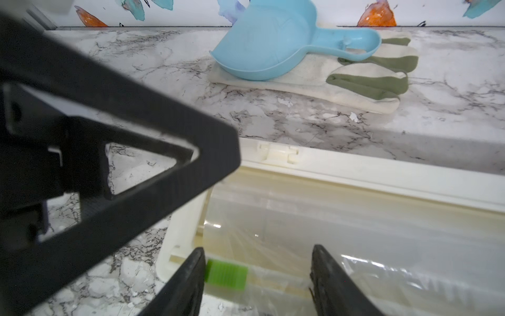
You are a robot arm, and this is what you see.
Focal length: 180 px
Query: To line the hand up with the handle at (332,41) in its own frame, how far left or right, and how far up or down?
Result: right: 9.0 cm / up: 10.9 cm
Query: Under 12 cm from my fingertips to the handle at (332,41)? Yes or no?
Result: no
